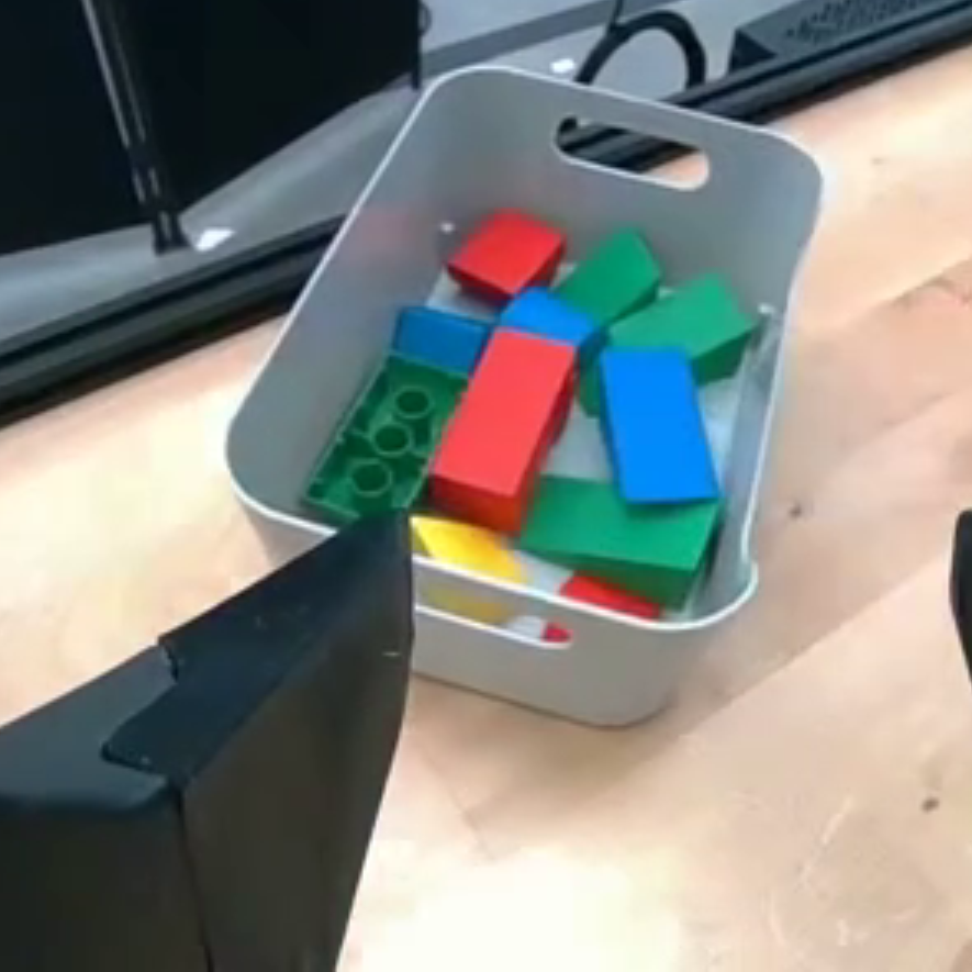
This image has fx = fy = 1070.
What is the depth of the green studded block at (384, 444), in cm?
36.1
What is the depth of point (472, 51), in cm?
199.0
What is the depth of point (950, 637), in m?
0.34
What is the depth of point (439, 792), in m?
0.30
